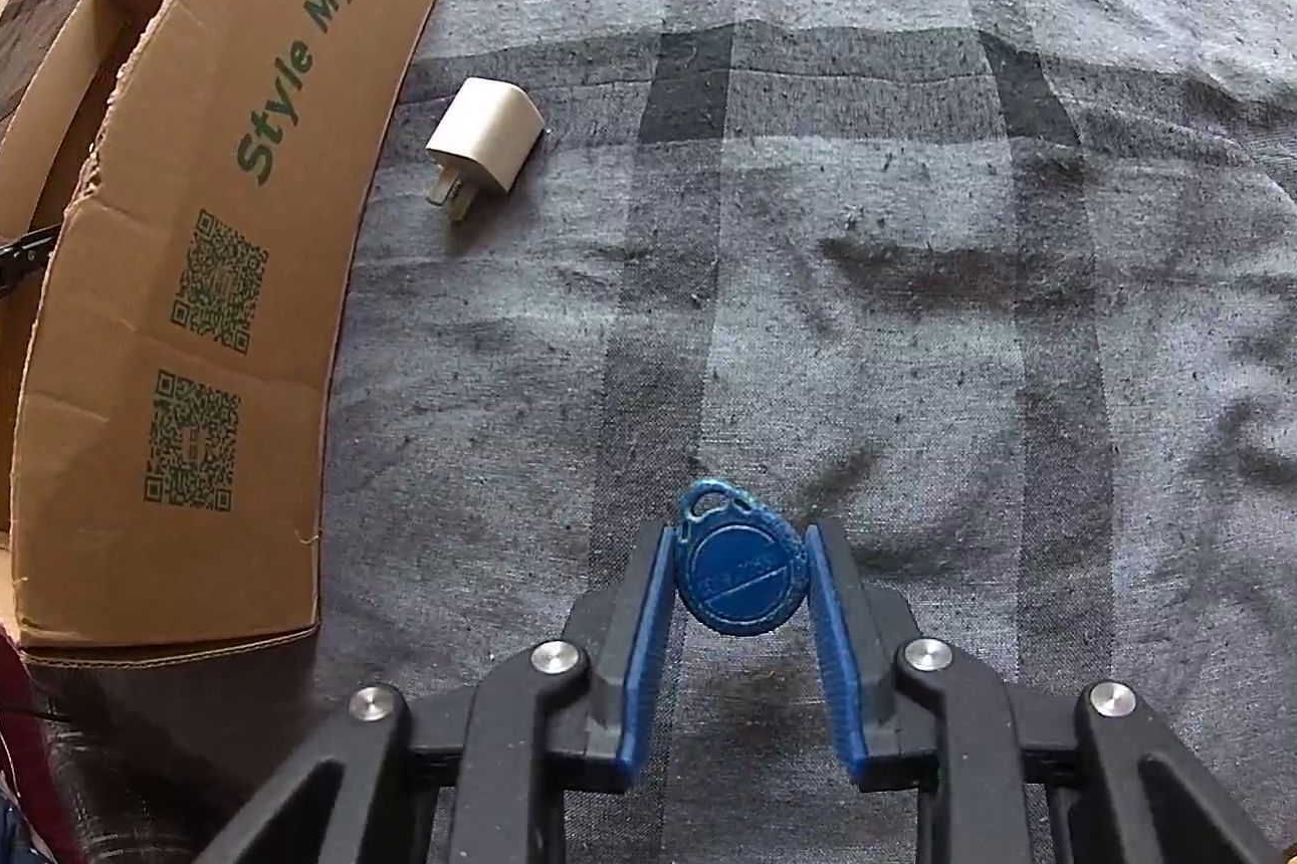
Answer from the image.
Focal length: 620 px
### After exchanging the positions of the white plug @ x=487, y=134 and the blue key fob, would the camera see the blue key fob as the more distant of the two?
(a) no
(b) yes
b

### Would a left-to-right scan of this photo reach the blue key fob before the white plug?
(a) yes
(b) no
b

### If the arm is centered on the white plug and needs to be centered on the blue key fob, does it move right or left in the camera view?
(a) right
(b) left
a

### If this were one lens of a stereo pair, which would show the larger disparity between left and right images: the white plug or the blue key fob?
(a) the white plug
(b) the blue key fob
b

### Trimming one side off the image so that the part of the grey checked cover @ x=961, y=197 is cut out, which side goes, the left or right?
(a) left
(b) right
b

